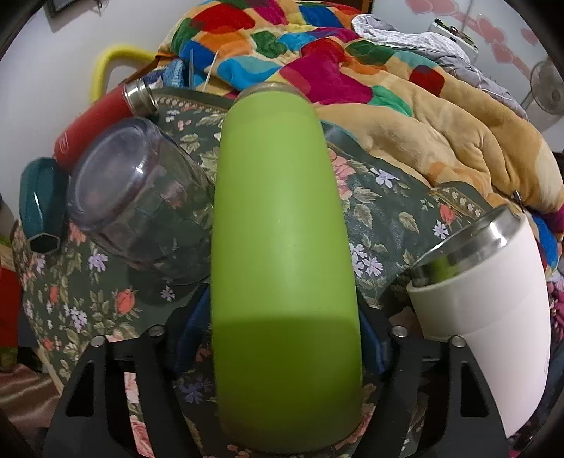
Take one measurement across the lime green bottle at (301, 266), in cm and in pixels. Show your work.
True span ≈ 5.6 cm
Opposite edges: (211, 272), (351, 264)
Span in pixels = √((351 − 211)² + (272 − 264)²) = 140 px
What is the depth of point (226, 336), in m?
0.071
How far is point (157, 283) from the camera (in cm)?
13.3
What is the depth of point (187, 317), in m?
0.082
